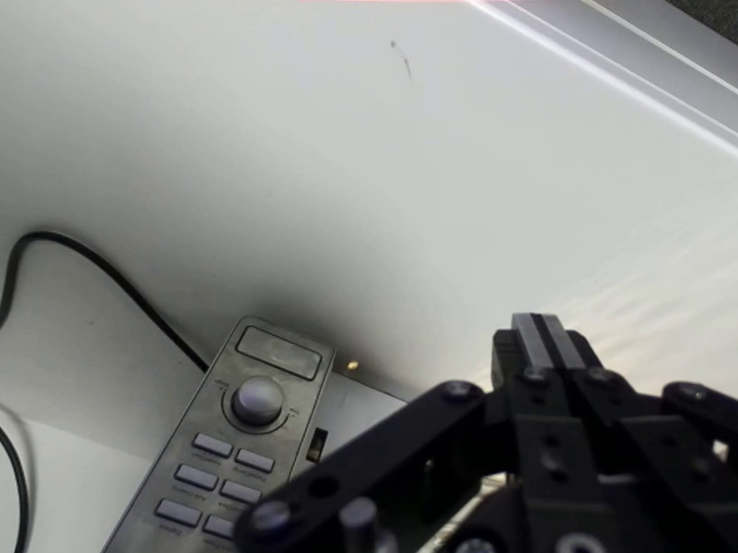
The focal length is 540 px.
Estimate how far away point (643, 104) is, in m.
0.301
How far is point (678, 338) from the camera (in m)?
0.404
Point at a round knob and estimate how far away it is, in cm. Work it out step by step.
Pixel: (256, 405)
Edge pixels: (247, 423), (269, 379)
Size in the image = sqrt((269 - 247)^2 + (423 - 379)^2) = 49 px
Real size: about 3.1 cm
Distance = focal length * real size / size in the image = 540 * 3.1 / 49 = 34.2 cm
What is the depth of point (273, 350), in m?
0.401
